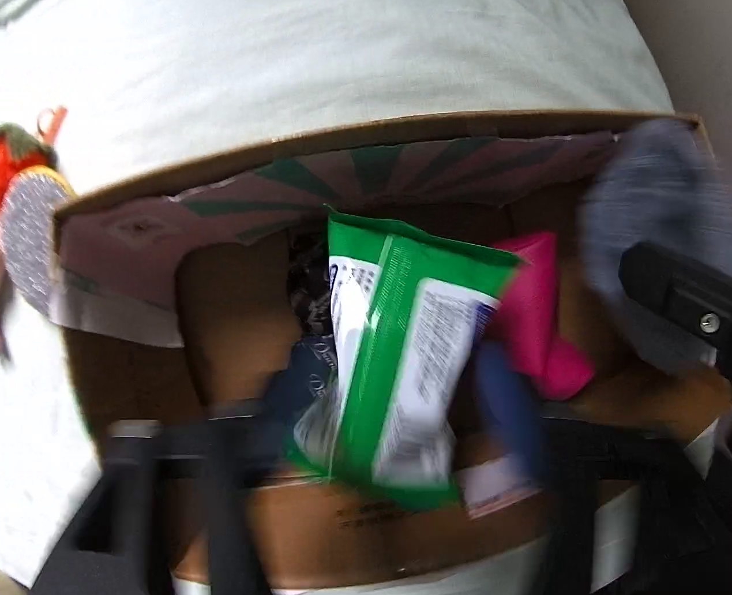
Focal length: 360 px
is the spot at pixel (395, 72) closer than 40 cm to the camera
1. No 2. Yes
2
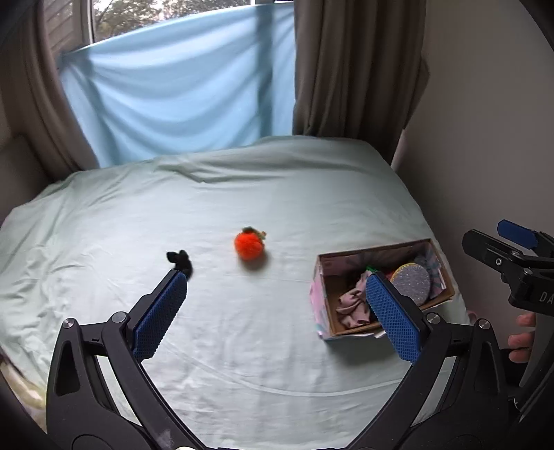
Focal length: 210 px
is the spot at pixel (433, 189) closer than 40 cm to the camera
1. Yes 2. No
2
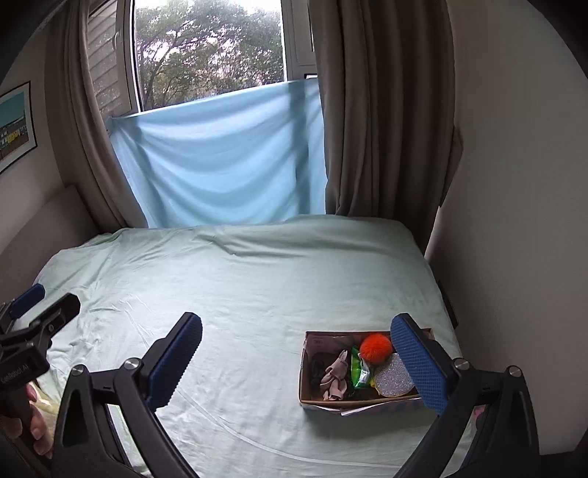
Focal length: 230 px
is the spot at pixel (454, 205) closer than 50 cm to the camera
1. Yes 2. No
2
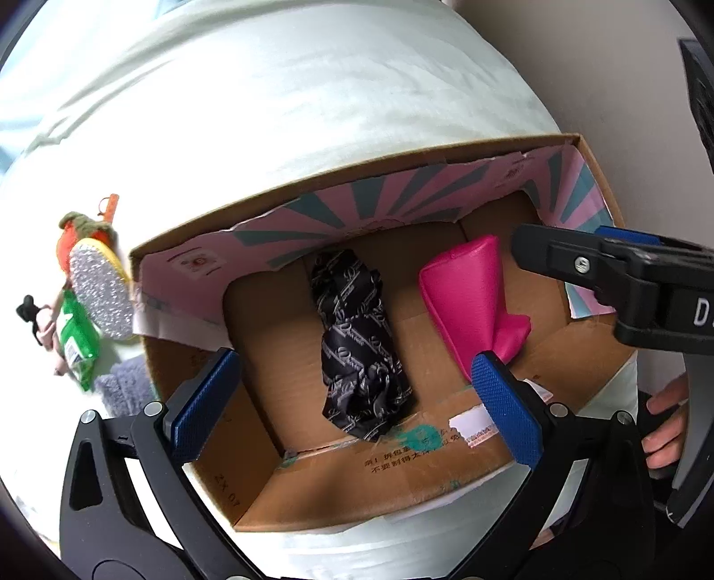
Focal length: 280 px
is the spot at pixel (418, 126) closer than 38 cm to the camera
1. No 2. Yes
2
